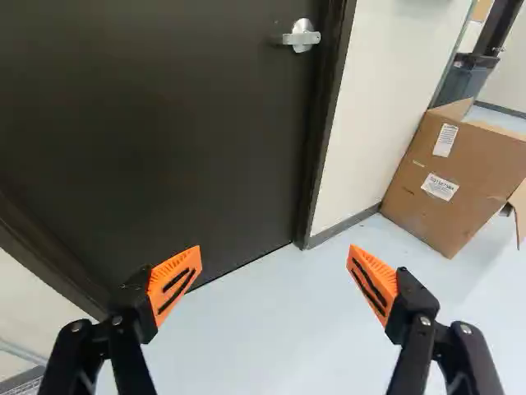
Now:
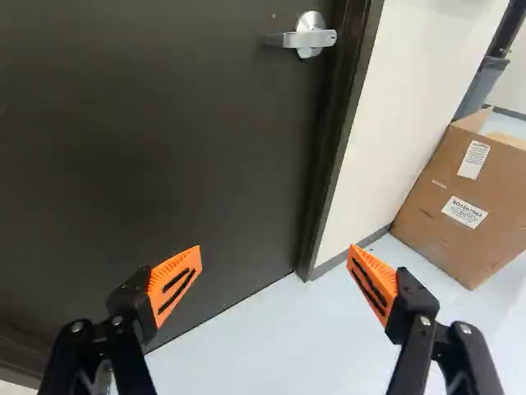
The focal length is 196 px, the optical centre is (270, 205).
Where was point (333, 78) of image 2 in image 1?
[320, 69]
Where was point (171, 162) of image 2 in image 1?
[198, 130]
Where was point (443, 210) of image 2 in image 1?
[422, 186]
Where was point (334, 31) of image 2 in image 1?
[318, 33]
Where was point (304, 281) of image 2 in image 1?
[301, 249]
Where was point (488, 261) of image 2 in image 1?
[461, 229]
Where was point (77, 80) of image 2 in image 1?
[142, 65]
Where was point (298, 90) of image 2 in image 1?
[294, 78]
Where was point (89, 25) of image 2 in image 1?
[153, 28]
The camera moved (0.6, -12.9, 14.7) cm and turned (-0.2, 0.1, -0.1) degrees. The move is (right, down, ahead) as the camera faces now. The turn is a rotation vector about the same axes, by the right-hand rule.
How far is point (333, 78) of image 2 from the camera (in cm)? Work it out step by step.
Match in image 1: (320, 69)
Lens distortion: small
With the camera's turn undone = (320, 69) rotated by (0.2, -0.1, 0.1) degrees = (320, 68)
Shift in x = 320 − 333 = -13 px
Pixels from centre = 320 − 270 = 50 px
Depth = (focal length × move right − pixels from centre × move ahead) / shift = (196 × 0.6 − 50 × 14.7) / (-13) = (117.6 − 735) / (-13) = -617.4 / (-13) = 47.5 cm
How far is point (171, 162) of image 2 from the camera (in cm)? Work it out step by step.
Match in image 1: (198, 130)
Lens distortion: small
With the camera's turn undone = (198, 130) rotated by (0.2, -0.1, 0.1) degrees = (198, 129)
Shift in y = 129 − 162 = -33 px
Pixels from centre = 129 − 205 = -76 px
Depth = (focal length × move down − pixels from centre × move ahead) / shift = (196 × (-12.9) − (-76) × 14.7) / (-33) = (-2528.4 − (-1117.2)) / (-33) = -1411.2 / (-33) = 42.8 cm
